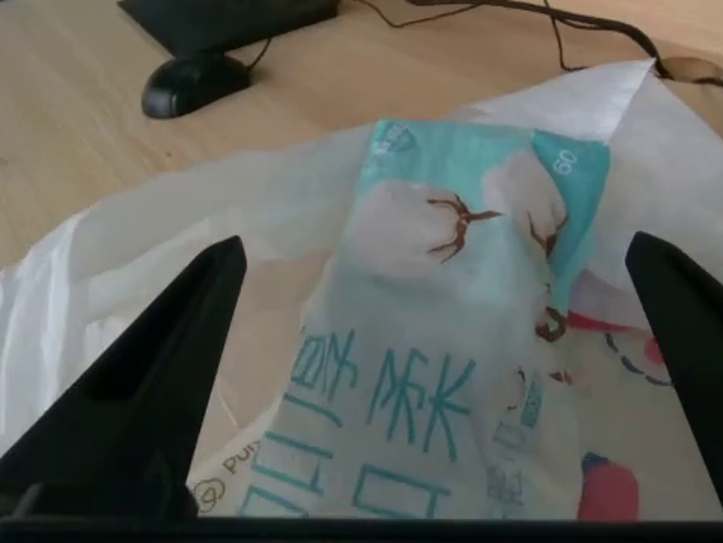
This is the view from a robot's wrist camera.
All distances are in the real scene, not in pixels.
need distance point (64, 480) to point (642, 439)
~17.2 centimetres
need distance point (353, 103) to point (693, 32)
~28.4 centimetres
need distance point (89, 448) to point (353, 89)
~34.9 centimetres
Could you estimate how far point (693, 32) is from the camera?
~38.0 centimetres
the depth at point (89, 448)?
~7.1 centimetres
